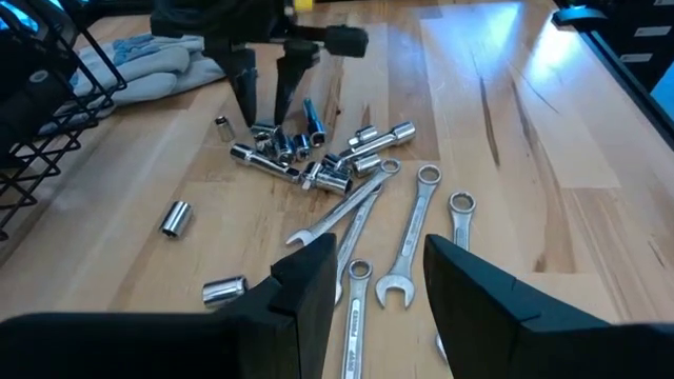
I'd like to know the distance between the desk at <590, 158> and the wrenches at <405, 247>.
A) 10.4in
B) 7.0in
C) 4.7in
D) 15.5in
B) 7.0in
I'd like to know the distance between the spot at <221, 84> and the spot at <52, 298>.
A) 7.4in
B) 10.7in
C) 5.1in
B) 10.7in
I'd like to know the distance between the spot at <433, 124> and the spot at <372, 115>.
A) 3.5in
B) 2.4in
B) 2.4in
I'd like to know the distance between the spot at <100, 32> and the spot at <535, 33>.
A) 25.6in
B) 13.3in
A) 25.6in
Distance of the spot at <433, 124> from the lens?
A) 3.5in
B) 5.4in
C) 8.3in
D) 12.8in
D) 12.8in
